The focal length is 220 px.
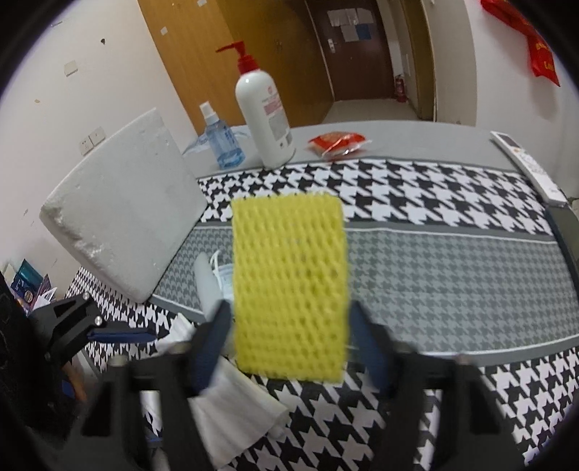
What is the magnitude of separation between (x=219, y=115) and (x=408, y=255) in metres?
1.570

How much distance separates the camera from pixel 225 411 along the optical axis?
0.363 ft

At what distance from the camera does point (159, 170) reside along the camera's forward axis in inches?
8.39

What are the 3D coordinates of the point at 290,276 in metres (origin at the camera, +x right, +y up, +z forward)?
(0.000, -0.016, 0.120)

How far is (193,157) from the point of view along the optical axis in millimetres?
503

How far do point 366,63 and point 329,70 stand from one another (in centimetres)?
61.2

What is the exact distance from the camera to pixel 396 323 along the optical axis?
0.131 meters

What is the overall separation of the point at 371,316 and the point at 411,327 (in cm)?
2.9

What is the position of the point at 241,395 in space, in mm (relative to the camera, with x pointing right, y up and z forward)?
(-31, -96, 117)

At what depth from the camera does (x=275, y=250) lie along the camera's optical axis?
12.3 cm

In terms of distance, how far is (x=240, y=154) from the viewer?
36.9cm

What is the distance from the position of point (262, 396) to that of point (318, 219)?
115 millimetres

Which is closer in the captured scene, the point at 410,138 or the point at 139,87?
the point at 410,138

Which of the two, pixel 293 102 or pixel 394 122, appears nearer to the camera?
pixel 394 122

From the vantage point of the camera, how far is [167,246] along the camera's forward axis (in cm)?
23.6

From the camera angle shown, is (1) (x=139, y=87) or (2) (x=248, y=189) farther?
(1) (x=139, y=87)

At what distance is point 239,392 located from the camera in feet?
0.390

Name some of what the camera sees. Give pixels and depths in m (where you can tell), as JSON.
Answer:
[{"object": "blue spray bottle", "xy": [223, 141], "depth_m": 0.339}, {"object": "white cloth", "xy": [232, 399], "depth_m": 0.116}, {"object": "pump bottle", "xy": [264, 116], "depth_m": 0.254}, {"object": "yellow foam net", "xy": [290, 286]}, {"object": "white foam board", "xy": [123, 221], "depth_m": 0.177}, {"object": "bench", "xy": [452, 283], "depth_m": 0.133}]
